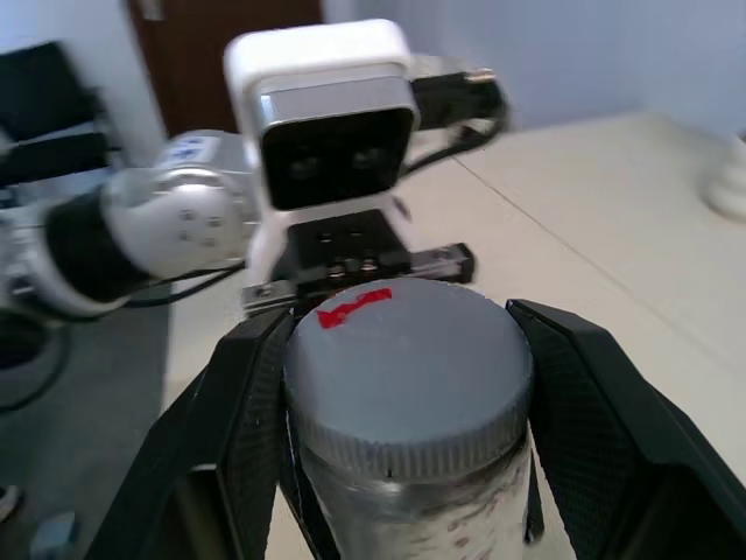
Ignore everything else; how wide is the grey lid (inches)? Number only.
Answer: 1.7
